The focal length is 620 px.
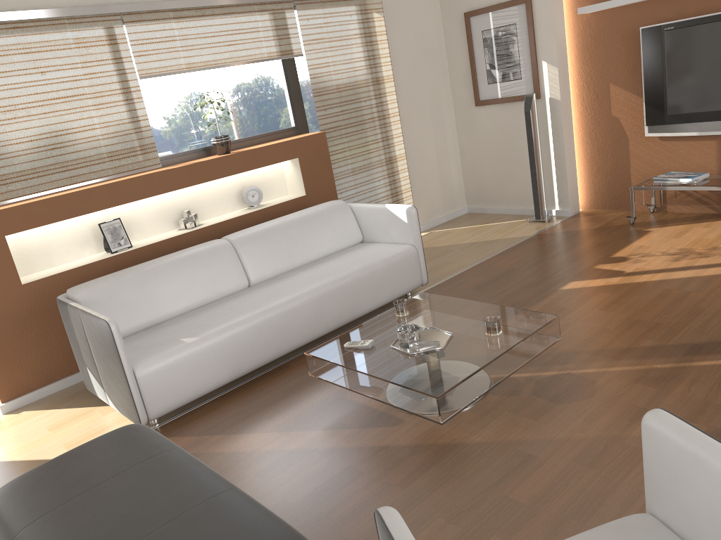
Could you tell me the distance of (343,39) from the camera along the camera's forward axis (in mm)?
5414

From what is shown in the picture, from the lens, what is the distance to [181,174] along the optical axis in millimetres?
4472

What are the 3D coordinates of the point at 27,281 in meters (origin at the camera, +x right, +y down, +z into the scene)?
(-2.09, 0.07, 3.92)

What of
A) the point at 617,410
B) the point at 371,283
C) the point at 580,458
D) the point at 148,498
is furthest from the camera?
the point at 371,283

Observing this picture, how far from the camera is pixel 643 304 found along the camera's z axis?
3702 millimetres

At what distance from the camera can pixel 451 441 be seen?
2.71 m

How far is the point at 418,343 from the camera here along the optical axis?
9.78 ft

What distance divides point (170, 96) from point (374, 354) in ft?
9.41

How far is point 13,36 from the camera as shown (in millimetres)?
3767

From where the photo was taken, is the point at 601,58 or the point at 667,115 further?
the point at 601,58

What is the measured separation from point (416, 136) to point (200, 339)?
352 centimetres

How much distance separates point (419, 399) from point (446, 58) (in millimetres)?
4520

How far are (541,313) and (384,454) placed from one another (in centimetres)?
106

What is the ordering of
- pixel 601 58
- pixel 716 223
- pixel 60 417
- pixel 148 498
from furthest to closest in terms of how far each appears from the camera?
1. pixel 601 58
2. pixel 716 223
3. pixel 60 417
4. pixel 148 498

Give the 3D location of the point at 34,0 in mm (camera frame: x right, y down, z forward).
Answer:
(-2006, -1659, 3837)

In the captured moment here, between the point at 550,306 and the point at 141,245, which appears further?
the point at 141,245

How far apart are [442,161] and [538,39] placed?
1.49 m

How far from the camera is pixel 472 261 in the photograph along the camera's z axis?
16.7 ft

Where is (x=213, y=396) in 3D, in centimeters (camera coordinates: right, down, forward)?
(-83, 72, 355)

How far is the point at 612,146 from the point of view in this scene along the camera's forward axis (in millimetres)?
5606

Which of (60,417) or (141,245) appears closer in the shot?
(60,417)

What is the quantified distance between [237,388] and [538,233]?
123 inches

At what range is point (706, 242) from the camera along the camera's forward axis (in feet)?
14.8
